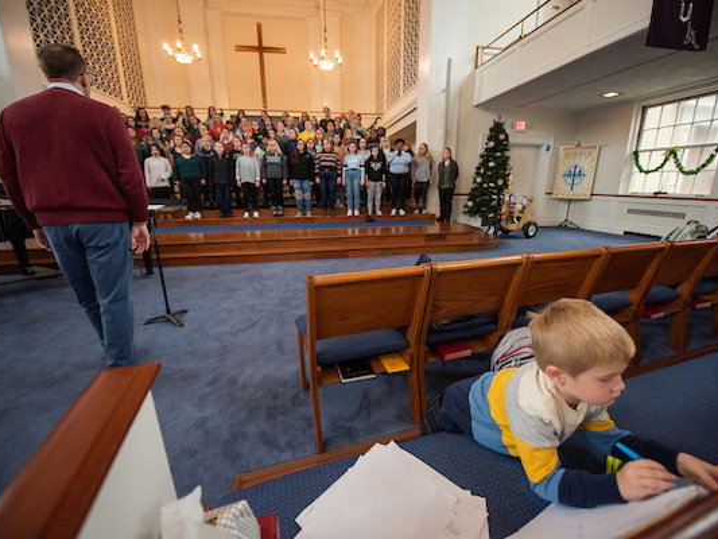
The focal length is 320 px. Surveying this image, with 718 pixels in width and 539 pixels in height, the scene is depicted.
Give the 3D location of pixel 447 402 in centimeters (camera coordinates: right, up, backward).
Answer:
(30, -45, -108)

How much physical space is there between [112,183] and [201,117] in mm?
9441

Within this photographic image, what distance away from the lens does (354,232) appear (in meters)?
5.16

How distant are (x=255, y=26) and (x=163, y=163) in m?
7.41

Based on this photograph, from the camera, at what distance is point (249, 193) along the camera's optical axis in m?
6.07

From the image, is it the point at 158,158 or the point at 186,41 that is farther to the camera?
the point at 186,41

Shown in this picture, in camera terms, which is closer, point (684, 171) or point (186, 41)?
point (684, 171)

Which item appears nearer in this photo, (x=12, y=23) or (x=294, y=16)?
(x=12, y=23)

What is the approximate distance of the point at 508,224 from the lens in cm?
634

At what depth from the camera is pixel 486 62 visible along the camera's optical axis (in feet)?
20.7

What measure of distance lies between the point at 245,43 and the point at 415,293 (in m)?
11.9

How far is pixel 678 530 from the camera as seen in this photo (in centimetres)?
33

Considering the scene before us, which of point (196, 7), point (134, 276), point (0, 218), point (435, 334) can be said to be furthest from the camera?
point (196, 7)

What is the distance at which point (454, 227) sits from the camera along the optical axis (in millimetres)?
6064

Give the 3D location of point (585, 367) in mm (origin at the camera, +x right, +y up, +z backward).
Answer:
(514, -221, -710)

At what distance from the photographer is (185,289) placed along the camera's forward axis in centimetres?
344

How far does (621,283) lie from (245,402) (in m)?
2.16

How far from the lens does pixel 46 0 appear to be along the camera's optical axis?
18.2ft

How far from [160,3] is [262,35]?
2692mm

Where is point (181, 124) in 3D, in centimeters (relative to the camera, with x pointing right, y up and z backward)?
(-353, 289, -641)

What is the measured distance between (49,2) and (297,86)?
20.1 feet

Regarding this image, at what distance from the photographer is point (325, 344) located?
142 centimetres

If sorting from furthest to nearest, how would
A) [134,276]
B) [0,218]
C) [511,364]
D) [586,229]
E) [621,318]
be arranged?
1. [586,229]
2. [134,276]
3. [0,218]
4. [621,318]
5. [511,364]
